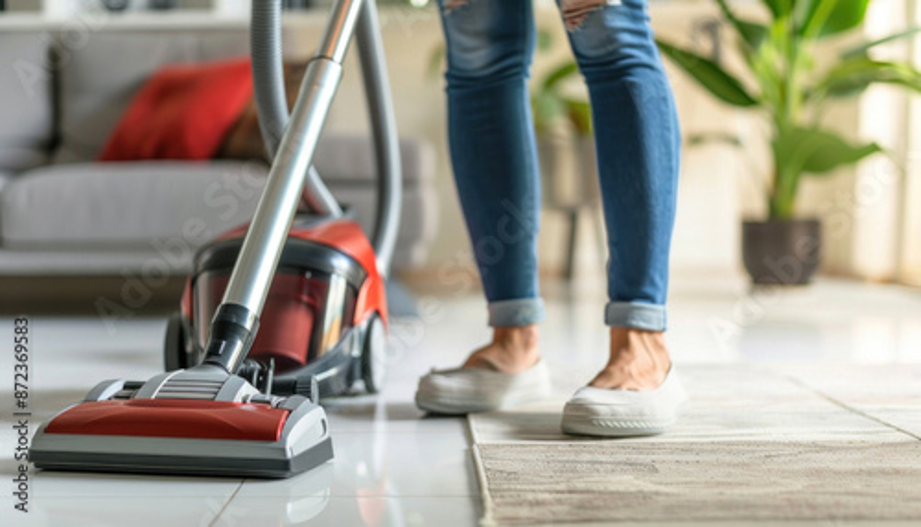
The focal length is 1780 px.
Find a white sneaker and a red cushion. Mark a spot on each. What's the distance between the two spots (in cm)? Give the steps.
White sneaker: pixel (481, 389), depth ≈ 236.5 cm
Red cushion: pixel (183, 113), depth ≈ 417.1 cm
Difference across the image ≈ 85.3 cm
Depth difference = 417.1 − 236.5 = 180.6 cm
Total distance = √(difference across the image² + depth difference²) = √(85.3² + 180.6²) = 199.7 cm
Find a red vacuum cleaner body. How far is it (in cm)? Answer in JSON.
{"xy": [297, 310], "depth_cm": 241.5}
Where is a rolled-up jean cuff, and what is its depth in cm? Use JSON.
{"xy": [636, 316], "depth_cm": 221.1}
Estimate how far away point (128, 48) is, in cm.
452.9
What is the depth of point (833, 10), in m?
3.966
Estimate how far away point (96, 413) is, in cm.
196.4
